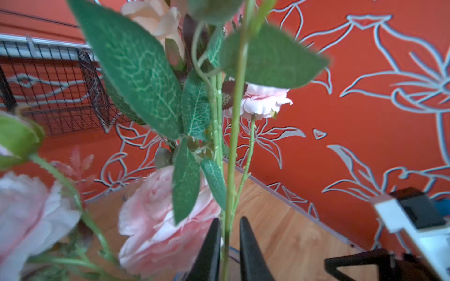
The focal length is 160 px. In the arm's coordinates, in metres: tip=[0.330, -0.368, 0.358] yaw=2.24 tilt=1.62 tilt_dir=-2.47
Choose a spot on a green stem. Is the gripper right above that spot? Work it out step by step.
Green stem: at (86, 220)
Spot straight below the gripper: (225, 238)
Error right in the image ≈ -0.091 m
Error up in the image ≈ 0.009 m
Image right, in the arm's axes = (cos(yaw), sin(yaw)) = (cos(2.24), sin(2.24)) = (-0.620, 0.784)
Image up, in the arm's axes = (-sin(yaw), cos(yaw)) = (-0.784, -0.620)
Move = error right * image right + error up * image up = -0.091 * (-0.620, 0.784) + 0.009 * (-0.784, -0.620) = (0.049, -0.077) m
Goal = tip + move = (0.330, -0.368) + (0.049, -0.077) = (0.379, -0.445) m
Length of the move = sqrt(0.049^2 + (-0.077)^2) = 0.091 m
Lined up (within 0.02 m)? 0.091 >= 0.02, so no
